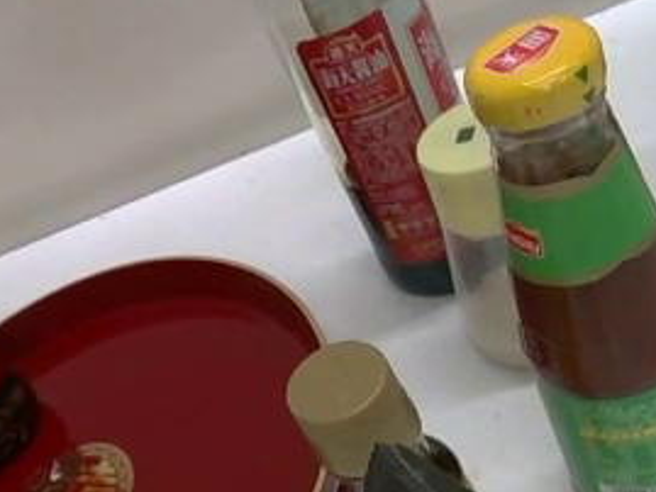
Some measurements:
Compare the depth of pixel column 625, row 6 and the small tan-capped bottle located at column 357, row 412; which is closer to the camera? the small tan-capped bottle located at column 357, row 412
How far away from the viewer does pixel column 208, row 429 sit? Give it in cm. It's roughly 46.7 centimeters from the lens.
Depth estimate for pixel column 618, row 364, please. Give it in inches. 11.5 inches.
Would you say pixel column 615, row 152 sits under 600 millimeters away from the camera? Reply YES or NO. YES.
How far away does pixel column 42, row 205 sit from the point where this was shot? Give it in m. 0.714 meters.
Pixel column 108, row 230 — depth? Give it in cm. About 65.5 centimeters from the camera.
